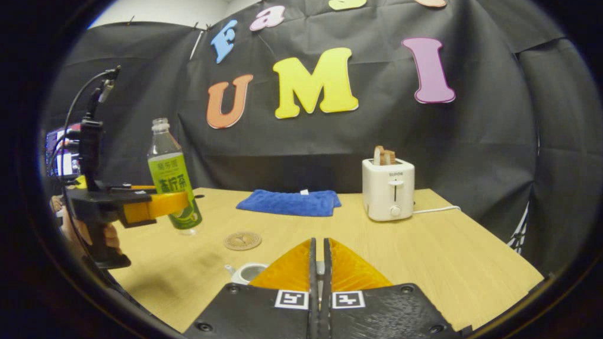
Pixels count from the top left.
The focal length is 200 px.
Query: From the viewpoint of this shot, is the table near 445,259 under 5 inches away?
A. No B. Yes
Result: A.
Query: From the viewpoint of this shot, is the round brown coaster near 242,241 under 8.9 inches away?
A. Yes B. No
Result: B.
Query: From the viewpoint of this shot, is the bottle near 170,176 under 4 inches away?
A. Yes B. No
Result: B.
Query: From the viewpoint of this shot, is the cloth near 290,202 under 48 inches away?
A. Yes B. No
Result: A.
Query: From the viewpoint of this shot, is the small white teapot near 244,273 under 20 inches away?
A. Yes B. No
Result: A.
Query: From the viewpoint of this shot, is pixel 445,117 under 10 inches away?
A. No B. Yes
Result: A.
